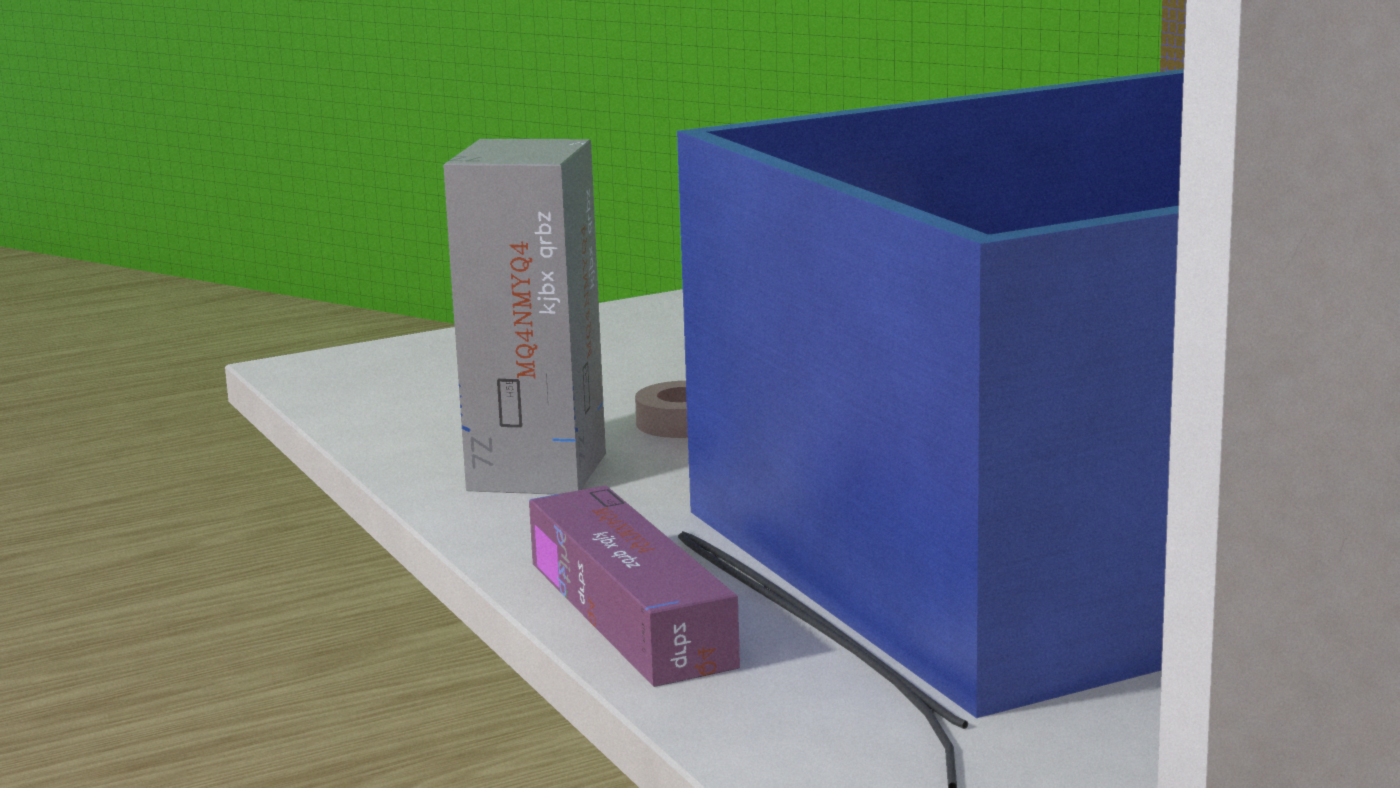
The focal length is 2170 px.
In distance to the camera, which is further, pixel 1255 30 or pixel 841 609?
pixel 841 609

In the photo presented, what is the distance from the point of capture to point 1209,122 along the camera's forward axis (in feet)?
1.785

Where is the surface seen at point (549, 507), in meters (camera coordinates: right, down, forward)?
(-0.079, 0.060, 1.140)

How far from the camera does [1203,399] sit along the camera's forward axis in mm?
564

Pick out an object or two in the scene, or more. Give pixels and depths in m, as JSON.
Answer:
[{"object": "box", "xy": [635, 585], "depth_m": 1.036}]

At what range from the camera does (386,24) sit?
435.1 cm

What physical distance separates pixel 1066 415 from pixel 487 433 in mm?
423

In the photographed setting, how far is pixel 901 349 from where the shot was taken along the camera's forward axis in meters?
0.984

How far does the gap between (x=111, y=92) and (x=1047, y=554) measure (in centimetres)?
424.4

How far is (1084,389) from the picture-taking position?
3.127ft

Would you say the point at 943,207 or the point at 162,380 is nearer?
the point at 943,207

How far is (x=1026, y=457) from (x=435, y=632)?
6.945ft

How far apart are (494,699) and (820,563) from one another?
5.707 feet

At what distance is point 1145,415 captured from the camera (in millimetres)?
972

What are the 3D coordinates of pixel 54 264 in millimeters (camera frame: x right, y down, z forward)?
(-1509, -303, 5063)

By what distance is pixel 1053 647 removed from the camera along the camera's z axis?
0.985m

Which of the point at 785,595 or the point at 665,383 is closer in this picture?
the point at 785,595

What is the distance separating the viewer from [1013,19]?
3566mm
